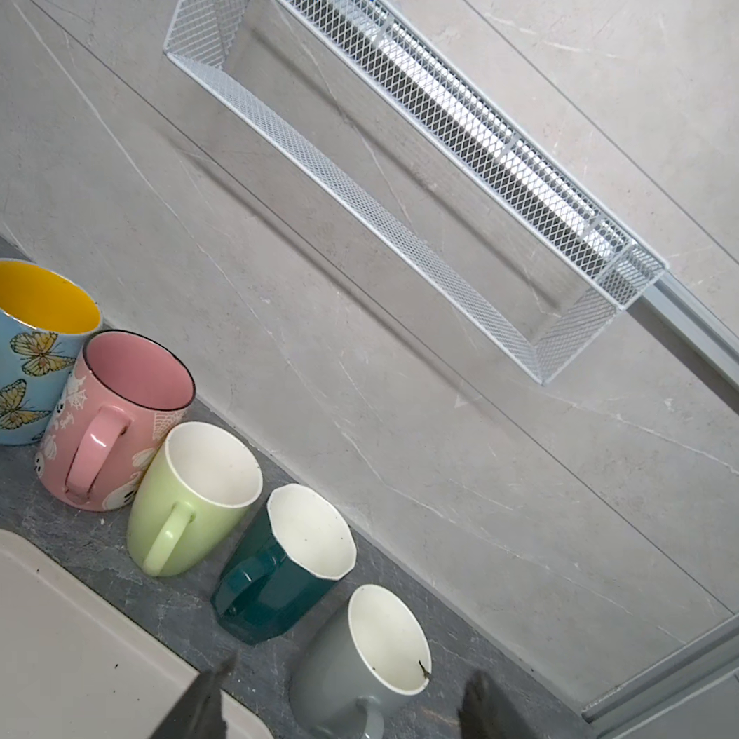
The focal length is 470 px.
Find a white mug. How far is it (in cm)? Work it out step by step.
Pixel: (364, 667)
Edges: (316, 635), (405, 702)
Size in pixels = sqrt((405 - 316)^2 + (702 - 635)^2) = 111 px
Actual size ≈ 7.8 cm
Distance from the camera = focal length * actual size / size in pixels = 470 * 7.8 / 111 = 33.0 cm
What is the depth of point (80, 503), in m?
0.370
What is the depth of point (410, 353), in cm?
56.1
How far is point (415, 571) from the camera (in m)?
0.651
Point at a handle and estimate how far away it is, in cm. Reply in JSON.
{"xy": [111, 418], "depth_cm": 31.6}
